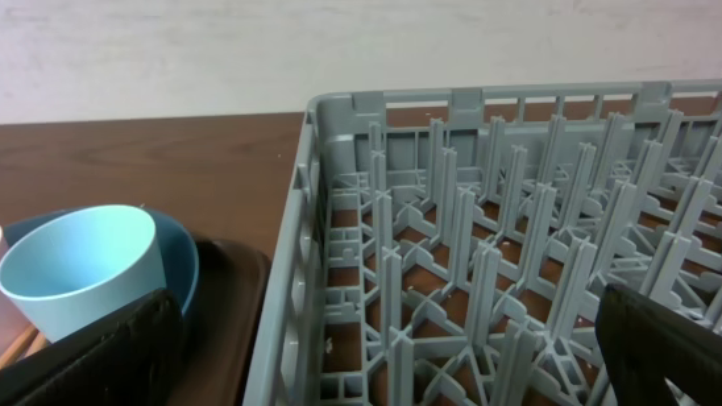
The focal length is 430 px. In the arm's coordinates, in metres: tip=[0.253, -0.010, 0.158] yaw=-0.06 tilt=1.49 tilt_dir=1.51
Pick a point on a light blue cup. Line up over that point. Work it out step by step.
Light blue cup: at (83, 265)
Where the gripper would land: below the picture
Gap right in the picture: about -0.193 m
Gap up in the picture: about 0.139 m
Picture right, in the arm's axes = (cos(yaw), sin(yaw)) = (cos(-0.06), sin(-0.06)) = (0.998, -0.060)
Picture up, in the arm's axes = (-sin(yaw), cos(yaw)) = (0.060, 0.998)
Move = gap right * picture right + gap up * picture up = -0.193 * (0.998, -0.060) + 0.139 * (0.060, 0.998) = (-0.184, 0.150) m
New position = tip + move = (0.253, -0.010) + (-0.184, 0.150) = (0.069, 0.140) m
Distance to move = sqrt((-0.184)^2 + 0.150^2) = 0.237 m
Lined up before the move (within 0.02 m)? 0.237 >= 0.02, so no
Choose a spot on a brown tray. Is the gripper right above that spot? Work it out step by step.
Brown tray: at (232, 265)
Where the gripper would land: below the picture
Gap right in the picture: about -0.126 m
Gap up in the picture: about 0.197 m
Picture right, in the arm's axes = (cos(yaw), sin(yaw)) = (cos(-0.06), sin(-0.06)) = (0.998, -0.060)
Picture up, in the arm's axes = (-sin(yaw), cos(yaw)) = (0.060, 0.998)
Move = gap right * picture right + gap up * picture up = -0.126 * (0.998, -0.060) + 0.197 * (0.060, 0.998) = (-0.114, 0.204) m
New position = tip + move = (0.253, -0.010) + (-0.114, 0.204) = (0.139, 0.194) m
Distance to move = sqrt((-0.114)^2 + 0.204^2) = 0.234 m
Lined up (within 0.02 m)? 0.234 >= 0.02, so no
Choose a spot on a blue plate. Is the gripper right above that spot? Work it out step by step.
Blue plate: at (179, 255)
Where the gripper would land: below the picture
Gap right in the picture: about -0.146 m
Gap up in the picture: about 0.167 m
Picture right, in the arm's axes = (cos(yaw), sin(yaw)) = (cos(-0.06), sin(-0.06)) = (0.998, -0.060)
Picture up, in the arm's axes = (-sin(yaw), cos(yaw)) = (0.060, 0.998)
Move = gap right * picture right + gap up * picture up = -0.146 * (0.998, -0.060) + 0.167 * (0.060, 0.998) = (-0.136, 0.175) m
New position = tip + move = (0.253, -0.010) + (-0.136, 0.175) = (0.117, 0.165) m
Distance to move = sqrt((-0.136)^2 + 0.175^2) = 0.222 m
Lined up (within 0.02 m)? 0.222 >= 0.02, so no
